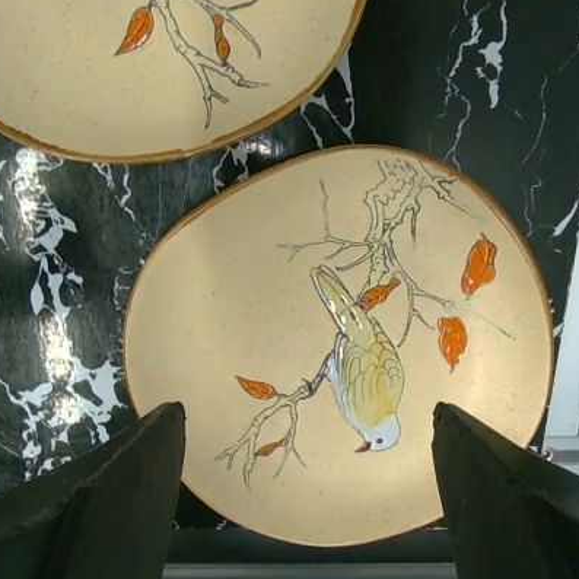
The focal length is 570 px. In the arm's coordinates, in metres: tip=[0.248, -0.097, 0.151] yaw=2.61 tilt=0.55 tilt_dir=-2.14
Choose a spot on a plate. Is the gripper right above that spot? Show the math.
Plate: pixel (111, 73)
Going straight down, the gripper lands at: (303, 294)
Error right in the image ≈ -0.078 m
Error up in the image ≈ 0.098 m
Image right, in the arm's axes = (cos(yaw), sin(yaw)) = (cos(2.61), sin(2.61)) = (-0.862, 0.507)
Image up, in the arm's axes = (-sin(yaw), cos(yaw)) = (-0.507, -0.862)
Move = error right × image right + error up × image up = -0.078 × (-0.862, 0.507) + 0.098 × (-0.507, -0.862) = (0.018, -0.124) m
Target = tip + move = (0.248, -0.097) + (0.018, -0.124) = (0.266, -0.221) m
Length of the move = √(0.018² + (-0.124)²) = 0.125 m
Lined up (within 0.02 m)? 0.125 ≥ 0.02, so no
